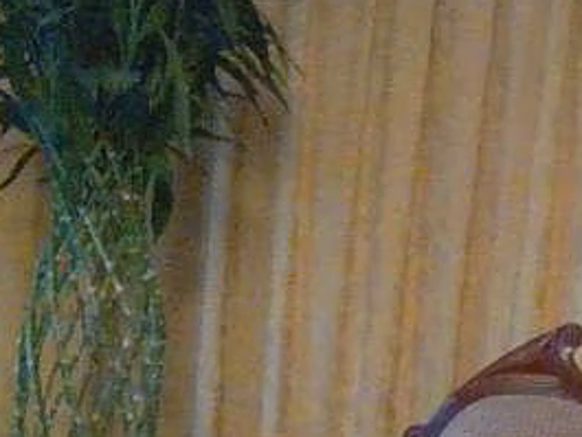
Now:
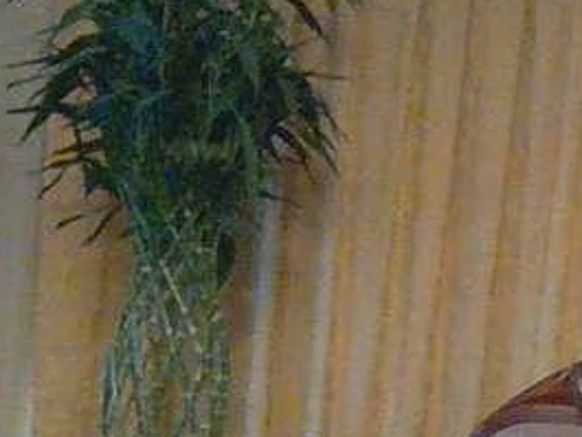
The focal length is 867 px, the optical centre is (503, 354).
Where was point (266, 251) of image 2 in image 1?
[216, 200]
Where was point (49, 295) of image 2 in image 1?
out of view
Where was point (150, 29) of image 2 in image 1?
out of view
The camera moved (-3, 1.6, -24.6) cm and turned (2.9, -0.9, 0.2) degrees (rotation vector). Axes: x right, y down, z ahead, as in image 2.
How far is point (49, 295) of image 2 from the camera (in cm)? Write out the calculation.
Same point in image 1: out of view, so can't triangulate
Depth by eye ≈ 274.2 cm
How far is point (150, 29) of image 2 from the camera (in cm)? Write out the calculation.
Same point in image 1: out of view, so can't triangulate
Depth by eye ≈ 188.1 cm
